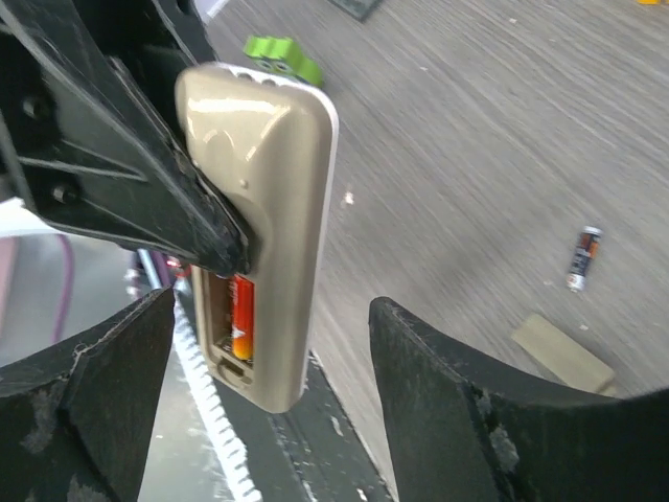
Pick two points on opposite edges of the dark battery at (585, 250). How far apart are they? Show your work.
Real size: about 4.3 cm
Endpoints: (571, 289), (594, 227)
Size in pixels = sqrt((594 - 571)^2 + (289 - 227)^2) = 66 px
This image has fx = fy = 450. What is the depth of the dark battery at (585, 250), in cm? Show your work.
Depth = focal length * real size / size in pixels = 450 * 4.3 / 66 = 29.3 cm
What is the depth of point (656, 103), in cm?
29.2
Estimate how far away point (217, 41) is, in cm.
53.2
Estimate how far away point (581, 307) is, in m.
0.289
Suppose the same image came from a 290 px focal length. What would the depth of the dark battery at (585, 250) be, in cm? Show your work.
Depth = focal length * real size / size in pixels = 290 * 4.3 / 66 = 18.9 cm
